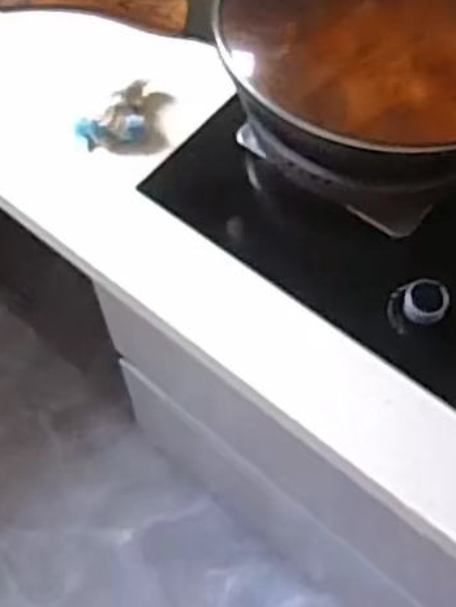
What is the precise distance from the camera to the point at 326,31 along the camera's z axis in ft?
2.462

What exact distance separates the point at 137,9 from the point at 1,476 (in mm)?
1126

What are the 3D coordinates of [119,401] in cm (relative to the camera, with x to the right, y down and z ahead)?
(-21.4, 18.5, 157.8)

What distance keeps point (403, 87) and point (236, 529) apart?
3.075 ft

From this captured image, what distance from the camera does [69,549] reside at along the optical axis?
1506 mm

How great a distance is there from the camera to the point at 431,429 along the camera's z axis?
2.330ft

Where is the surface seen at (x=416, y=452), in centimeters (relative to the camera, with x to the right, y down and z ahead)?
(16.2, 12.4, 70.2)

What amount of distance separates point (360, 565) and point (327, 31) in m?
0.955

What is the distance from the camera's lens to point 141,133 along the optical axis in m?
0.853

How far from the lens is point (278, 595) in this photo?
55.87 inches

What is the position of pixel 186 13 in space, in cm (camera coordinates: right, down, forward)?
(-4.0, -27.8, 70.9)

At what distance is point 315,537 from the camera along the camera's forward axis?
1414 mm

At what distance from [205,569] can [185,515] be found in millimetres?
94

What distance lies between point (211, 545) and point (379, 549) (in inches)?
11.37

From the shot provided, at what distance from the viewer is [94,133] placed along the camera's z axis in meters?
0.853

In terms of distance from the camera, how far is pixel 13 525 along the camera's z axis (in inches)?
59.68

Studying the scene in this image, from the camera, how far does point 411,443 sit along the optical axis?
0.705m

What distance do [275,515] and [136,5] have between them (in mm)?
972
